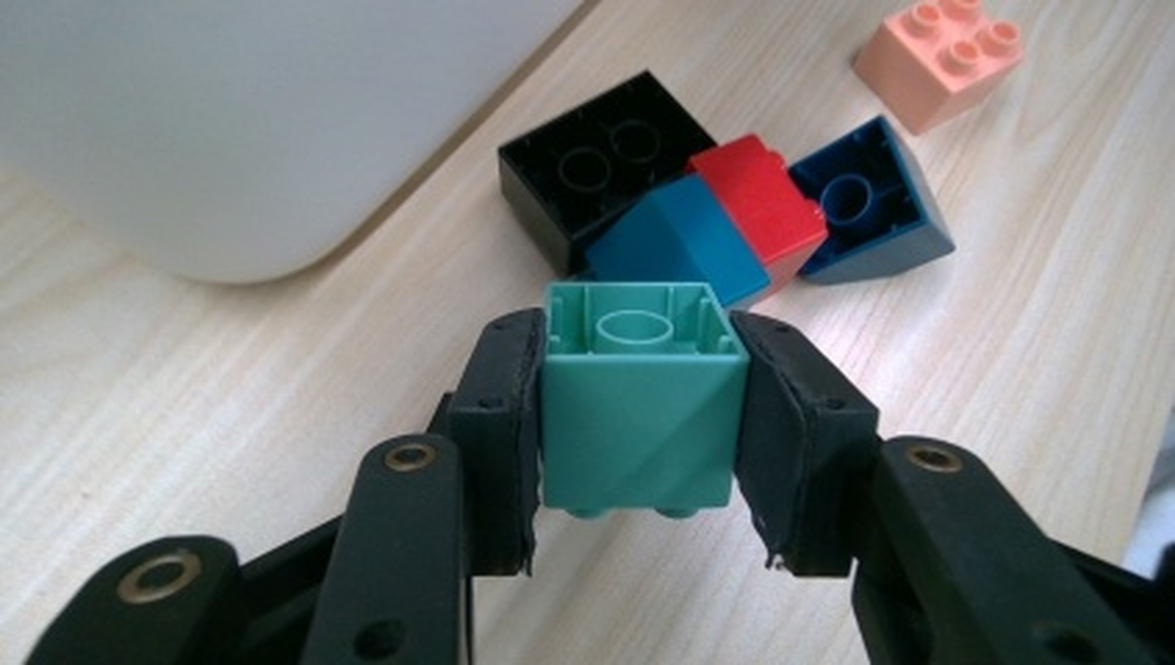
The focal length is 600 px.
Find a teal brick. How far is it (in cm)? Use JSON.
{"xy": [638, 403], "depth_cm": 8.3}
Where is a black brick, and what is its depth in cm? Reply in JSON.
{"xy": [611, 159], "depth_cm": 15.3}
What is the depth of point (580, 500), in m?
0.090
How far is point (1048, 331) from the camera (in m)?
0.167
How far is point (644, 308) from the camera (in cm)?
10.0
